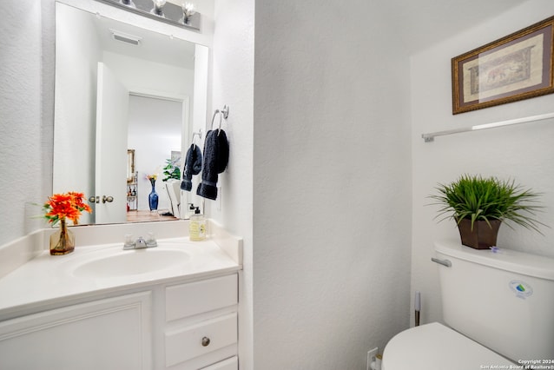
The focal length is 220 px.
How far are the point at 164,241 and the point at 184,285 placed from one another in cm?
51

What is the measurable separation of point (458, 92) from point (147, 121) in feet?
5.76

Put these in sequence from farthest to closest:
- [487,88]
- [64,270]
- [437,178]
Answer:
[437,178] > [487,88] > [64,270]

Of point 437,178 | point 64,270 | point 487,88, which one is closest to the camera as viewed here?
point 64,270

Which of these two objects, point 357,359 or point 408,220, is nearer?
point 357,359

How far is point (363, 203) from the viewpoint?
1167 mm

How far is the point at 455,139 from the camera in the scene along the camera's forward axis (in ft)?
3.96

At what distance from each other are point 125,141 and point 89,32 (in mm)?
584

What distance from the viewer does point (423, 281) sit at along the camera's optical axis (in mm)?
1331

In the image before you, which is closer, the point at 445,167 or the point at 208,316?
the point at 208,316

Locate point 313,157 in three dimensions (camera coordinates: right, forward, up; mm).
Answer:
(162, 1007, 123)

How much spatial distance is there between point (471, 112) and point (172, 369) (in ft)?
5.86

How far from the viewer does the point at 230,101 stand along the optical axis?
3.60 ft

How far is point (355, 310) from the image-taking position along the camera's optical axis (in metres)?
1.14

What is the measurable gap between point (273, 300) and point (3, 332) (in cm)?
80

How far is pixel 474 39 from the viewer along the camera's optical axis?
1143 mm

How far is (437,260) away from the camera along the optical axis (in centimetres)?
105

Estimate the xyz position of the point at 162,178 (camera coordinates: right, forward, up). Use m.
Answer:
(-0.71, 1.40, 0.04)

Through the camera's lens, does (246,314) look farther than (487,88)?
No

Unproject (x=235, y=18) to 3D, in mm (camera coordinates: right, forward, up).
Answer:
(-198, 1075, 799)

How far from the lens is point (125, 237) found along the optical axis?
118 centimetres

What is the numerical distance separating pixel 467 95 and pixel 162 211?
1.80 meters

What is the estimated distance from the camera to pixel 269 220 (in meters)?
0.90
